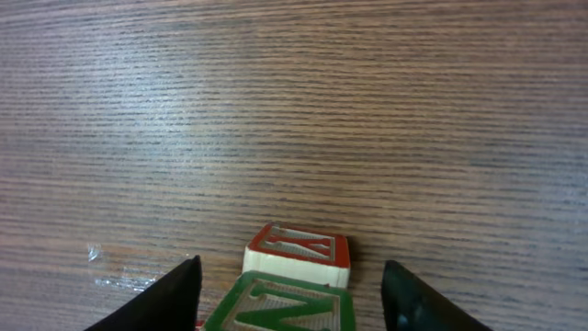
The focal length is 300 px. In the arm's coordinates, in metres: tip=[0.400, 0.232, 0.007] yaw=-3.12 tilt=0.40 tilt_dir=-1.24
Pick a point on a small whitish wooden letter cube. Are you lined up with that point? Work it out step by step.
Small whitish wooden letter cube: at (290, 252)
Spot straight below the gripper: (290, 274)
Error right in the image ≈ 0.001 m
Error up in the image ≈ 0.008 m
Image right, in the arm's axes = (cos(yaw), sin(yaw)) = (cos(-3.12), sin(-3.12)) = (-1.000, -0.022)
Image up, in the arm's axes = (-sin(yaw), cos(yaw)) = (0.022, -1.000)
Move = error right · image right + error up · image up = 0.001 · (-1.000, -0.022) + 0.008 · (0.022, -1.000) = (-0.001, -0.008) m
Goal = tip + move = (0.400, 0.232) + (-0.001, -0.008) = (0.399, 0.224) m
Distance to move = √((-0.001)² + (-0.008)²) = 0.008 m
Lined up (within 0.02 m)? 0.008 < 0.02, so yes
